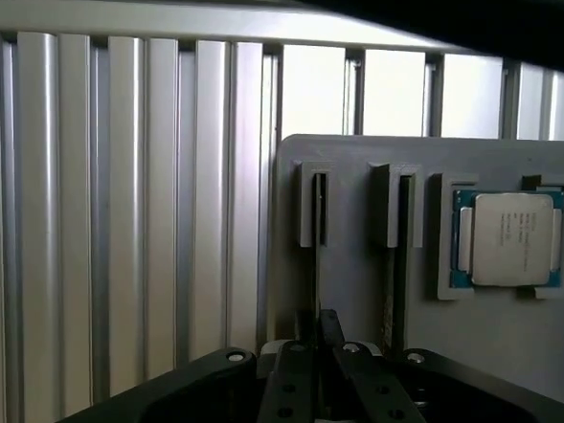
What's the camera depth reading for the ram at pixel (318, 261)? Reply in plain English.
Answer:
The ram at pixel (318, 261) appears at a camera distance of 16.4 centimetres.
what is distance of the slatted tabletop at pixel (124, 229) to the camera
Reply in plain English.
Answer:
Measured from the camera, the slatted tabletop at pixel (124, 229) is 17.9 centimetres away.
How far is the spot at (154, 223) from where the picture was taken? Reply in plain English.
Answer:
The z-distance from the camera to the spot at (154, 223) is 18.0 centimetres.
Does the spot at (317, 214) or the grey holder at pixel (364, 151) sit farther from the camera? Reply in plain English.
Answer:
Between the grey holder at pixel (364, 151) and the spot at (317, 214), the one that lies farther from the camera is the grey holder at pixel (364, 151).
